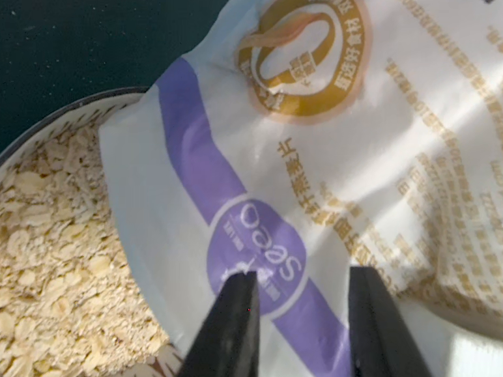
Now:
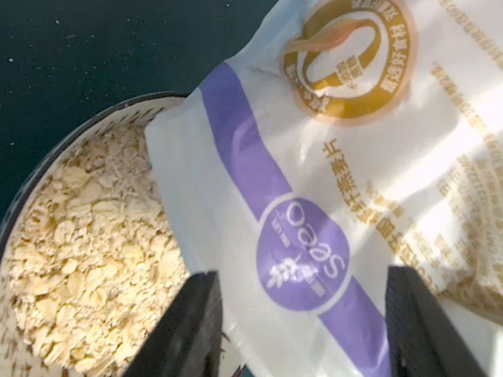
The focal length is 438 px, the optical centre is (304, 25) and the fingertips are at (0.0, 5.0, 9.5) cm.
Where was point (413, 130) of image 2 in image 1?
[367, 129]
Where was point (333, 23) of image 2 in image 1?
[288, 16]
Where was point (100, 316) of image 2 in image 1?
[64, 327]
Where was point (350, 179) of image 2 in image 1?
[305, 180]
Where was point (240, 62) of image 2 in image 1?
[197, 57]
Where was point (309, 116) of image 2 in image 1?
[263, 115]
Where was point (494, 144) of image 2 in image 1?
[453, 141]
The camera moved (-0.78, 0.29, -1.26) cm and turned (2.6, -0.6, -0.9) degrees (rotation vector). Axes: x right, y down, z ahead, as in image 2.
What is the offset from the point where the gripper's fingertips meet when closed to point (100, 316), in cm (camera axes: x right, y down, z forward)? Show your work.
Same point in image 1: (64, 327)
Lens distortion: small
Corrected for the turn = (64, 327) rotated by (-2.6, 0.6, 0.9) degrees = (57, 351)
Disparity in x = 57 − 100 = -43 px
Pixels from centre = 57 − 304 = -247 px
Depth = (focal length × move right − pixels from centre × move ahead) ÷ disparity = (438 × (-0.78) − (-247) × (-1.26)) ÷ (-43) = (-341.64 − 311.22) ÷ (-43) = -652.86 ÷ (-43) = 15.2 cm
Right of the camera ≈ -7.1 cm
Down from the camera ≈ 9.4 cm
Offset = (right, down, depth) − fingertips = (-7.1, 9.4, 15.2) − (0.0, 5.0, 9.5) = (-7.1, 4.4, 5.7) cm
Between the fingers? no
